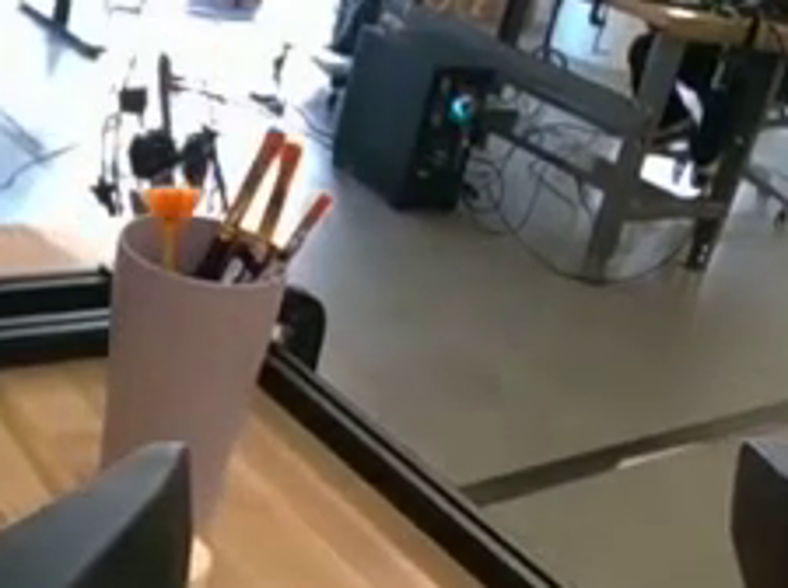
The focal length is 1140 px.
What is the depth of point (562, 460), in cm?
240.2
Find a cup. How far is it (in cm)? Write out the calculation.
Position in the image: (190, 327)
Endpoints: (110, 350), (254, 391)
Span in pixels = sqrt((254 - 110)^2 + (391 - 350)^2) = 150 px
Real span: about 6.6 cm
Distance = focal length * real span / span in pixels = 1140 * 6.6 / 150 = 50.2 cm
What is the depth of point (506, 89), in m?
3.65
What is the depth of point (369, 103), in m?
3.63
